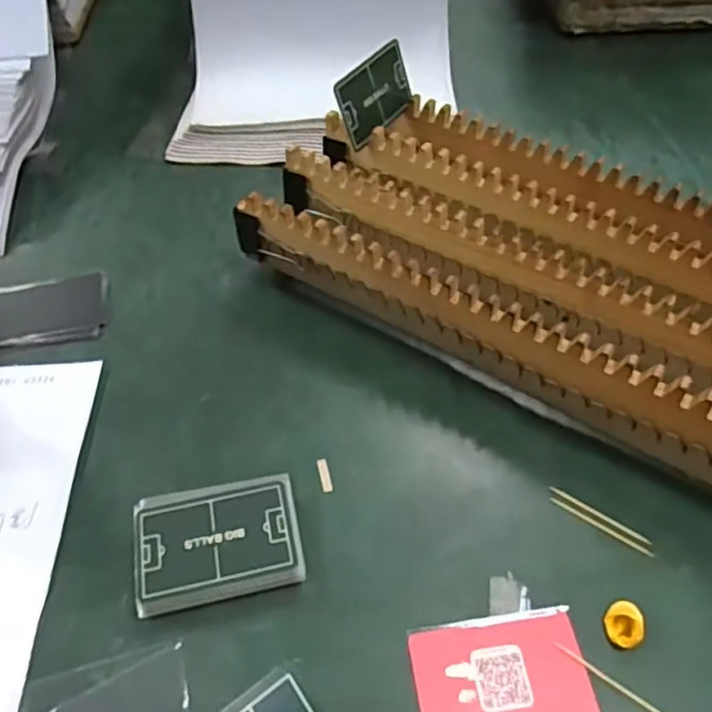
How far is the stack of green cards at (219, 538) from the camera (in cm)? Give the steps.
Opposite edges: (133, 560), (299, 530)
Actual span ~ 9.4 cm
Apparent span = sqrt((299 - 133)**2 + (560 - 530)**2) = 169 px
Focal length ~ 650 px
Depth = focal length * actual span / apparent span = 650 * 9.4 / 169 = 36.2 cm
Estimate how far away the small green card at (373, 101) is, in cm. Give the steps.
Opposite edges: (396, 39), (354, 150)
Actual span ~ 9.1 cm
Apparent span = sqrt((396 - 354)**2 + (150 - 39)**2) = 119 px
Depth = focal length * actual span / apparent span = 650 * 9.1 / 119 = 49.7 cm
